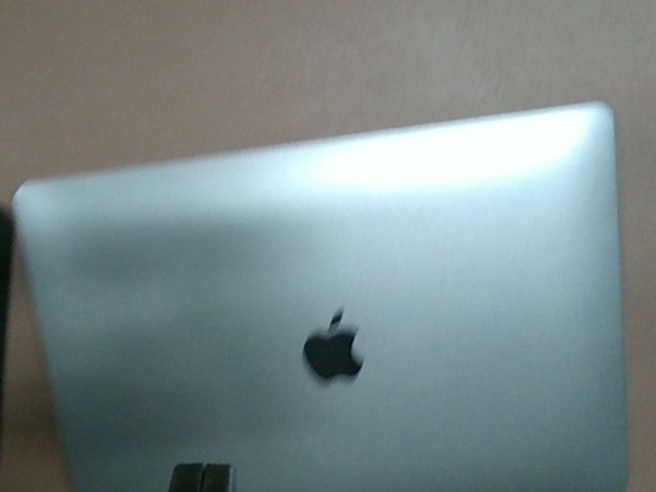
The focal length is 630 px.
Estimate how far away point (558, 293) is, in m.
0.32
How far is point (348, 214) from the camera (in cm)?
31.9
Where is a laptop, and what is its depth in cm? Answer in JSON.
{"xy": [370, 321], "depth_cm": 32.8}
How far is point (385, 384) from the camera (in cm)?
33.3
